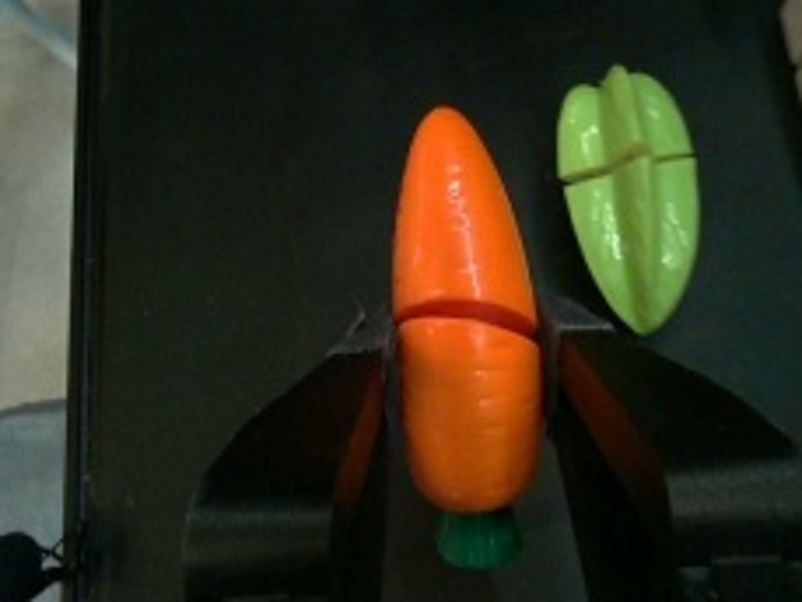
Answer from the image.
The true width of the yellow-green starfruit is 51 millimeters.
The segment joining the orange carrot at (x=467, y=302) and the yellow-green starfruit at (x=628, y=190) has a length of 107 millimeters.
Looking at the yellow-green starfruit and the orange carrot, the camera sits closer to the orange carrot.
